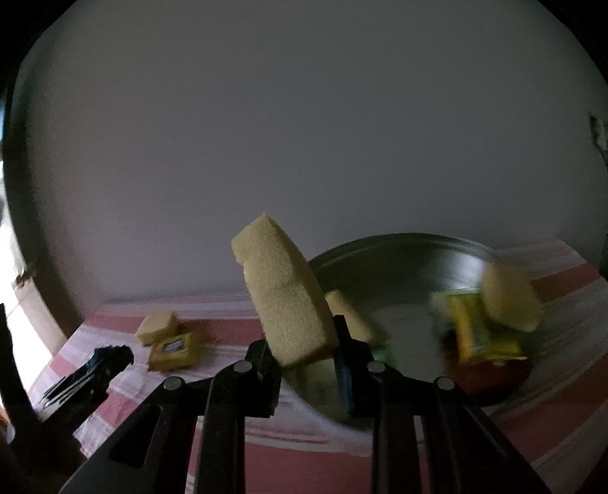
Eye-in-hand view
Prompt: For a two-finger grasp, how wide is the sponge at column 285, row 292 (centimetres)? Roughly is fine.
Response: Just about 3 cm.

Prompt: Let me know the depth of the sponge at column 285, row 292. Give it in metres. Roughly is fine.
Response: It's about 0.09 m away.

